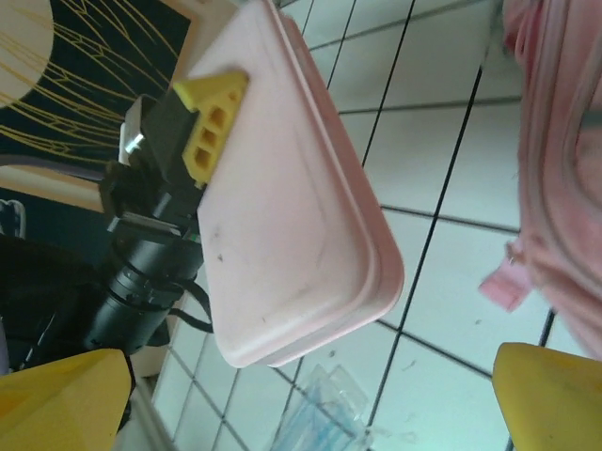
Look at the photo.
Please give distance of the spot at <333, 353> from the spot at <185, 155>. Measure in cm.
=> Just about 24.7 cm.
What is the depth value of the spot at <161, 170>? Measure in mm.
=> Roughly 188 mm from the viewpoint.
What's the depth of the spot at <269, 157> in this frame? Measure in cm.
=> It's about 16.6 cm away.
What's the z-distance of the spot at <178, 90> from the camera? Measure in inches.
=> I'd say 7.5 in.
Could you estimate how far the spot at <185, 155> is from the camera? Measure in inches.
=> 7.3 in or so.
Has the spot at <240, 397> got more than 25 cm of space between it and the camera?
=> Yep.
